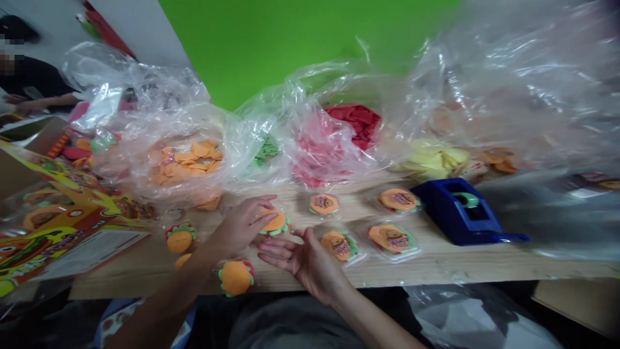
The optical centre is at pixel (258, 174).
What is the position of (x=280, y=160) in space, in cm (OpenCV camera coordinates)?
(5.4, -4.4, 36.5)

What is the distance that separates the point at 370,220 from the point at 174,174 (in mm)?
571

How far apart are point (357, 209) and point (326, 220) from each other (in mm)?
81

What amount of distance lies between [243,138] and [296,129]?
0.408 feet

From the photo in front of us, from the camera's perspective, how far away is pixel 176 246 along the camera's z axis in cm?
32.8

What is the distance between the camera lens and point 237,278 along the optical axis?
0.902ft

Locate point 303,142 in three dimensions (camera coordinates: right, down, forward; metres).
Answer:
(0.108, -0.101, 0.359)

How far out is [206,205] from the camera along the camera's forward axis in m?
0.401

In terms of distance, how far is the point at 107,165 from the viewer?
45.1cm

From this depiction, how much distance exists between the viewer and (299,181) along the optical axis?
15.41 inches

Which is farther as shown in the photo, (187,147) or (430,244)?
(187,147)

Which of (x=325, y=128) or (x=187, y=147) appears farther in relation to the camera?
(x=187, y=147)

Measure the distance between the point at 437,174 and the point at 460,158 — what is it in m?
0.060

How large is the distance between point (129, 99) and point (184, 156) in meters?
0.479

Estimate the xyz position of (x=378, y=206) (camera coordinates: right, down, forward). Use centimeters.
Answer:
(27.3, 9.8, 34.4)

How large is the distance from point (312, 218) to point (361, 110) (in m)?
0.438

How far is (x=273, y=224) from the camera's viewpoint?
0.887ft

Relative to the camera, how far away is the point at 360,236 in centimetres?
30.1

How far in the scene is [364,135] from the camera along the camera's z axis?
41.5 cm

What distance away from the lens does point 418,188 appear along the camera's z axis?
1.118 ft
